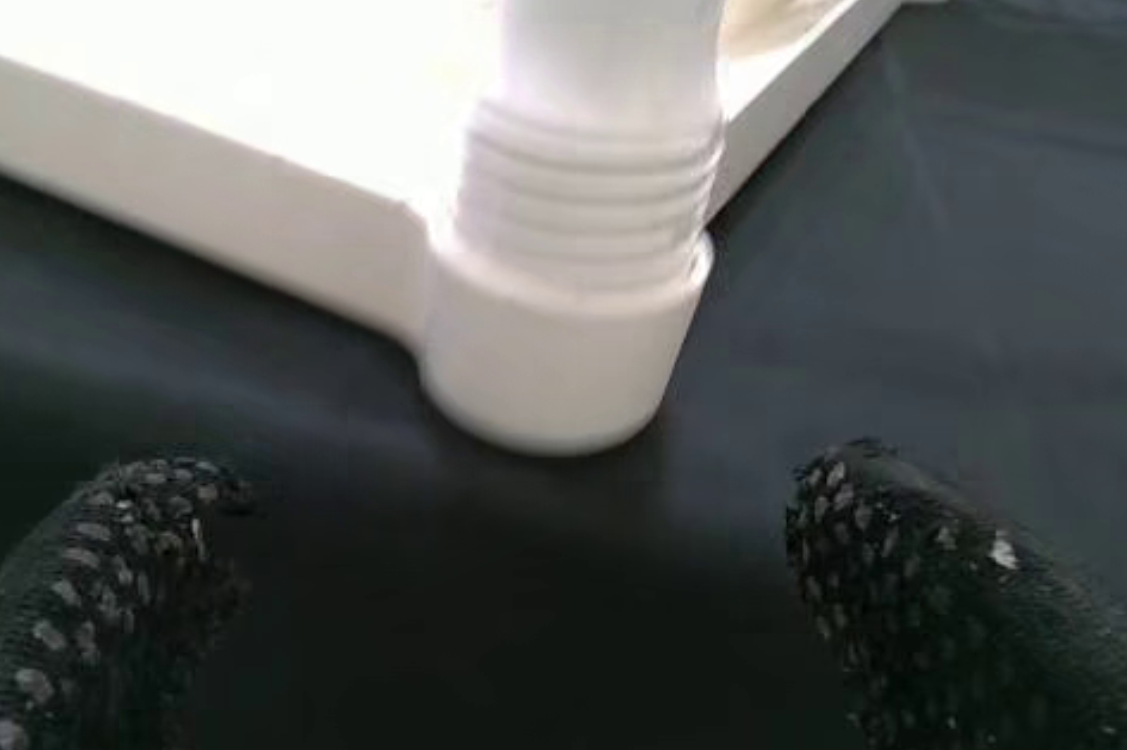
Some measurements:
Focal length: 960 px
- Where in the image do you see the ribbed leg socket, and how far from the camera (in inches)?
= (580, 265), 6.9 inches
